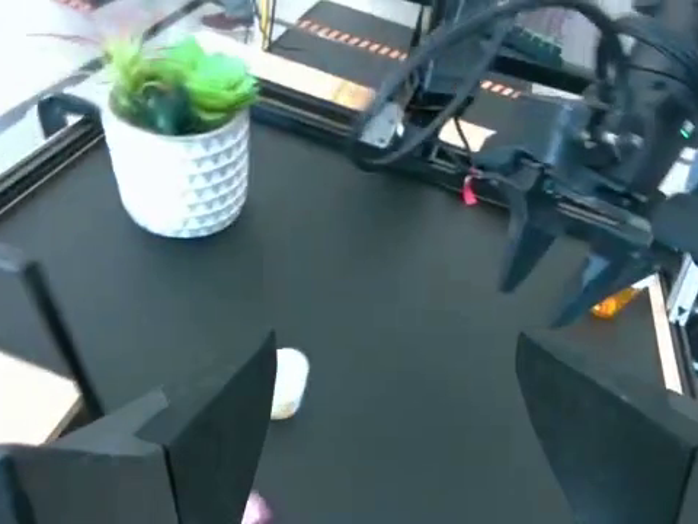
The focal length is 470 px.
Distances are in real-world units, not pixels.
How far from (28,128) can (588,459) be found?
2138 mm

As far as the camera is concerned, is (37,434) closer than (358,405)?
Yes

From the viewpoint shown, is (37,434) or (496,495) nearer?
(37,434)

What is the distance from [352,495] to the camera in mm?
356

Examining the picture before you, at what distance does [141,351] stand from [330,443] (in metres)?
0.177

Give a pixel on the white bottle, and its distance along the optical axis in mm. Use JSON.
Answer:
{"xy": [287, 382], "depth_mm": 347}

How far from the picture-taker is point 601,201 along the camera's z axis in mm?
279

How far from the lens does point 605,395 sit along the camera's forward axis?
0.241 feet

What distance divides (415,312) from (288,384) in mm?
181

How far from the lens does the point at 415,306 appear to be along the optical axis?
1.603 ft

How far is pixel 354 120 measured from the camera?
2.188 feet

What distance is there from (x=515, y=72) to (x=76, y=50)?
2081mm

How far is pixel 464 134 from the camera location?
69.4cm

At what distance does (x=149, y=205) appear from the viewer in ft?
1.505

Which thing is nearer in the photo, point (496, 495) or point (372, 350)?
point (496, 495)

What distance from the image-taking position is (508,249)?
33.6 centimetres

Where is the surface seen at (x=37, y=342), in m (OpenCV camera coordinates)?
(-0.258, 0.067, 0.388)

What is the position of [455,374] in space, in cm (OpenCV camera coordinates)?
(10.1, 10.7, 44.5)
